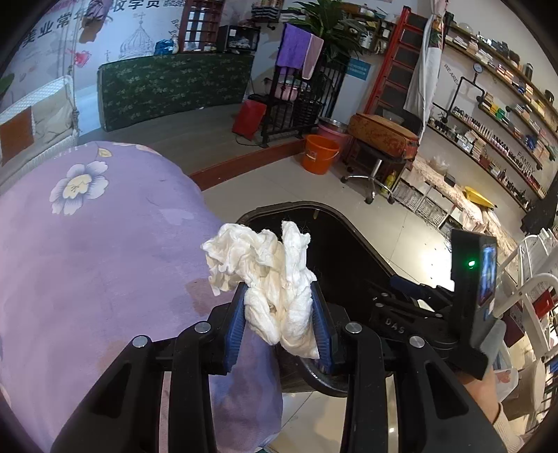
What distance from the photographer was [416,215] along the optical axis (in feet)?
5.464

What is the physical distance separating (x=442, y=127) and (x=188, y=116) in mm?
2512

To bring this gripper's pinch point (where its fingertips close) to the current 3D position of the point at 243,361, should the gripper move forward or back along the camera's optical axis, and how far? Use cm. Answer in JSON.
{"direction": "forward", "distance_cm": 2.4}

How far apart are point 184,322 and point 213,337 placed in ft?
0.348

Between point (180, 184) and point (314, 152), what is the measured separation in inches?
58.86

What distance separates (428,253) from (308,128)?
1.568 metres

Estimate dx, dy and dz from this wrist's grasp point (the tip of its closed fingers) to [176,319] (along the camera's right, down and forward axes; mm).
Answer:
(-87, 37, 25)

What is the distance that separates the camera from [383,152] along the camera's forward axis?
1.319m

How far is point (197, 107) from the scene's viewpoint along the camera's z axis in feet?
6.835

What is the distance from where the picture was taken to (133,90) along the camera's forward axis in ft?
4.480

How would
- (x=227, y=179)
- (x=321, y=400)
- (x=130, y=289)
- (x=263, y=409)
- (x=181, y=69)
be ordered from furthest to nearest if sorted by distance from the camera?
(x=181, y=69) → (x=227, y=179) → (x=321, y=400) → (x=130, y=289) → (x=263, y=409)

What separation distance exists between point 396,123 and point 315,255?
5.359ft

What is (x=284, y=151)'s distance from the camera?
1.740 meters

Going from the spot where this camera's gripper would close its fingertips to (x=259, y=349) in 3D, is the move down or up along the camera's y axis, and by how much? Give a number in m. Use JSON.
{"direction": "down", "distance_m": 0.070}

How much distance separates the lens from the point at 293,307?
0.103 meters

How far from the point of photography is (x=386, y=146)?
1279 millimetres

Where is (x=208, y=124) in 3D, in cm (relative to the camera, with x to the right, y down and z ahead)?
(-67.9, -103.2, 174.7)

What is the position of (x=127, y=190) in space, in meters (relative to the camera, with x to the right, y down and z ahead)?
(-0.224, -0.064, 0.252)

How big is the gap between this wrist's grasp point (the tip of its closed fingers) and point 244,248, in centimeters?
3.4

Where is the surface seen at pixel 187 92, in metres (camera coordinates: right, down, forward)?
(-1.045, -1.598, 1.847)

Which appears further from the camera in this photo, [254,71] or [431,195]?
[254,71]

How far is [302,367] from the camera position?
184 mm

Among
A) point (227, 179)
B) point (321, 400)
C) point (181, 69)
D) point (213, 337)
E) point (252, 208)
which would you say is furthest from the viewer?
point (181, 69)

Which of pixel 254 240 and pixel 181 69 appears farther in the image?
pixel 181 69

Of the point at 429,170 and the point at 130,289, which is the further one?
the point at 429,170

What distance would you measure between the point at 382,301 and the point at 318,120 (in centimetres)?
213.0

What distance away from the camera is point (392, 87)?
136.9cm
